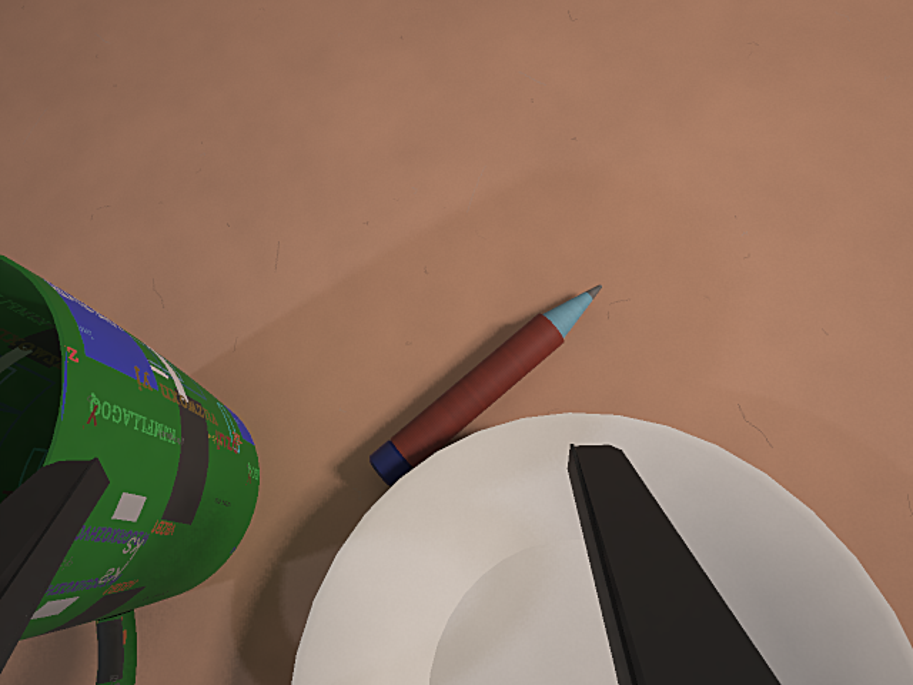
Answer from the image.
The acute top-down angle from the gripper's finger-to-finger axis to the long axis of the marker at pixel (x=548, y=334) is 38°.
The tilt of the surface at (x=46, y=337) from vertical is 5°.
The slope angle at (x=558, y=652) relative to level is 0°.
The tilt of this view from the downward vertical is 23°.
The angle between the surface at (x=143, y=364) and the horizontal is 86°.
